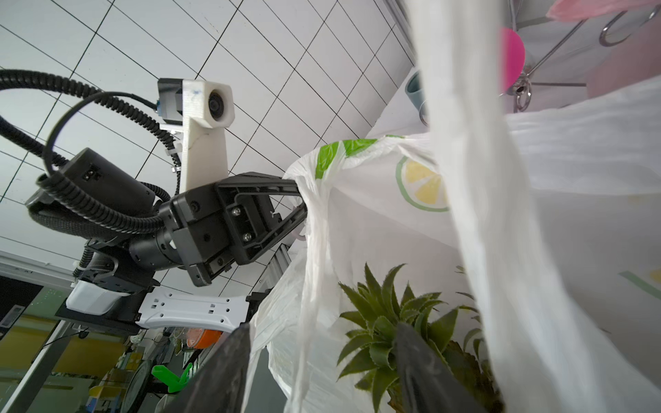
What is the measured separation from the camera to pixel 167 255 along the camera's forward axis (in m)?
0.228

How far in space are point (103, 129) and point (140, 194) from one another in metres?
0.443

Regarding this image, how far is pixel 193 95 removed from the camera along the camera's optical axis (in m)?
0.167

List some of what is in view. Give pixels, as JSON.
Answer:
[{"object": "bag", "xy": [311, 286]}]

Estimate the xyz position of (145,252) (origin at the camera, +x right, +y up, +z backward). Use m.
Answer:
(-0.179, -0.044, -0.236)

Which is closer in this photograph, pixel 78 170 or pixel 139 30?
pixel 78 170

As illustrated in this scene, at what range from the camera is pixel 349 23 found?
2.094 feet

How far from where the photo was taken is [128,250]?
24.8 centimetres

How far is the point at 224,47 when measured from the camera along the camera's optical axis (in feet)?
1.767

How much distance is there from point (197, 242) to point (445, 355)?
15.8cm

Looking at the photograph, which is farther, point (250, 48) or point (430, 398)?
point (250, 48)

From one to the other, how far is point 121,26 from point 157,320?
0.528m

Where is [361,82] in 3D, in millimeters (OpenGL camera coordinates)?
(123, 352, -706)

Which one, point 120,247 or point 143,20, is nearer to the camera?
point 120,247

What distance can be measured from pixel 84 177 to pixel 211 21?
49.7cm

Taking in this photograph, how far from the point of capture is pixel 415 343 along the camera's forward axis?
0.081m

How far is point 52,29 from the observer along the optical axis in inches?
16.18

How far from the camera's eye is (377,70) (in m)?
0.716
